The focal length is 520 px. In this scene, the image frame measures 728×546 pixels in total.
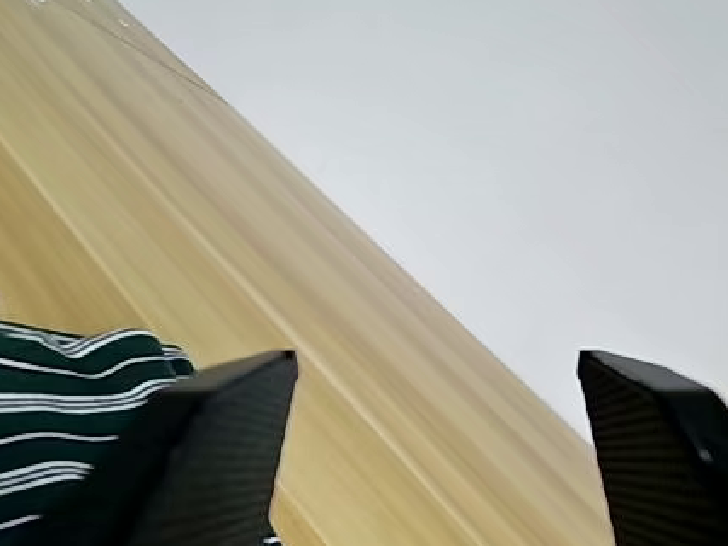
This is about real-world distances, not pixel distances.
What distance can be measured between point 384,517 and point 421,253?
43.2 cm

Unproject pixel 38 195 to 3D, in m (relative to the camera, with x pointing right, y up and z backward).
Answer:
(-0.201, 0.047, -0.335)

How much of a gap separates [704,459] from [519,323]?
61.9 centimetres

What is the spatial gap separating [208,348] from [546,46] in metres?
0.518

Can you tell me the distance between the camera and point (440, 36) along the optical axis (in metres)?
0.648

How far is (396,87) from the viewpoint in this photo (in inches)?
26.48

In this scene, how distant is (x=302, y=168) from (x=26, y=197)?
429 millimetres

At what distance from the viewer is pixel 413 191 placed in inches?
26.94

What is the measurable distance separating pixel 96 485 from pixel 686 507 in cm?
7.4

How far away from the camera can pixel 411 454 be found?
1.236 feet

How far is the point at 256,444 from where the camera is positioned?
0.281 feet

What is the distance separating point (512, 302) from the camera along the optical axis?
2.164 feet

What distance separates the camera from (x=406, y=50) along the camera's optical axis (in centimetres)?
66.3

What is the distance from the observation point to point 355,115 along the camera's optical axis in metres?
0.694

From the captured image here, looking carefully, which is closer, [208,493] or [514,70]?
[208,493]

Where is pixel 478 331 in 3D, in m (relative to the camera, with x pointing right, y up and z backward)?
(0.152, -0.078, -0.679)

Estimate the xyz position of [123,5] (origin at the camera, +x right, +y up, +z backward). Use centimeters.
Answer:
(-33.5, 37.0, -77.7)

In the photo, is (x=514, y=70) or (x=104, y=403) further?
(x=514, y=70)

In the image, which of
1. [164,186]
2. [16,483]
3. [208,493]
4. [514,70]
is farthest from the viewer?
[514,70]

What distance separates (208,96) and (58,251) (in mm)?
508

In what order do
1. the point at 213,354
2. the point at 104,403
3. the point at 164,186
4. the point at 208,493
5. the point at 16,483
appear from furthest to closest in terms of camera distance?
the point at 164,186 > the point at 213,354 > the point at 104,403 > the point at 16,483 > the point at 208,493

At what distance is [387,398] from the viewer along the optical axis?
1.383 feet

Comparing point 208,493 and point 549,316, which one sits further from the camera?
point 549,316
